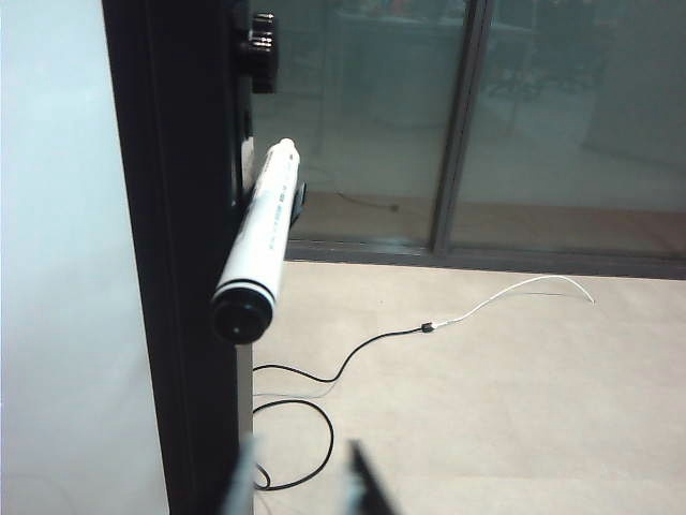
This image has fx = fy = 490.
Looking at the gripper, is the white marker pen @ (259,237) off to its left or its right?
Left!
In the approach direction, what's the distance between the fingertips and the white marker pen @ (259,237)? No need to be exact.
About 2 inches, forward only.
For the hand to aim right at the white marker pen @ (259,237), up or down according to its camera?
Looks like up.
